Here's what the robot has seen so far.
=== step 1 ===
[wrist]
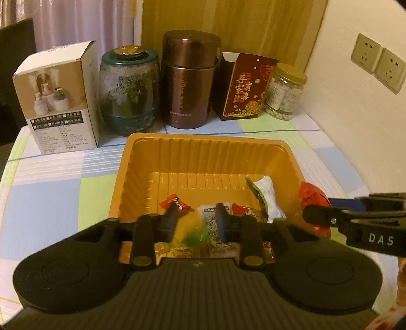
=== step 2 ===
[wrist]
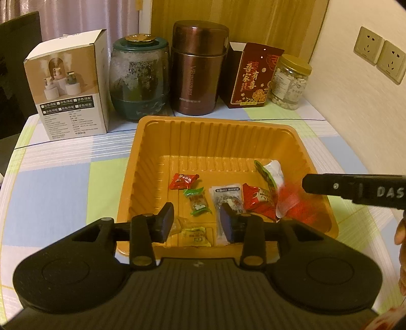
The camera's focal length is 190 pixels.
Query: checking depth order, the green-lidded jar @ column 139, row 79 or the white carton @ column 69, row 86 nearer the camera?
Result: the white carton
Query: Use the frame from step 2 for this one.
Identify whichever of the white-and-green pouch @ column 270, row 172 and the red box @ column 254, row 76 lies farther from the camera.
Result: the red box
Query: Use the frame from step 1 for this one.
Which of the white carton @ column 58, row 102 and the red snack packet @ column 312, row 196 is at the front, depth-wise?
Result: the red snack packet
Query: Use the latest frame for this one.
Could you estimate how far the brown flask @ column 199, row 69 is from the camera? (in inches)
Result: 13.3 in
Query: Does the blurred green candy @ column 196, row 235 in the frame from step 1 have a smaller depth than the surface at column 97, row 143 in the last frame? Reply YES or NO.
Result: YES
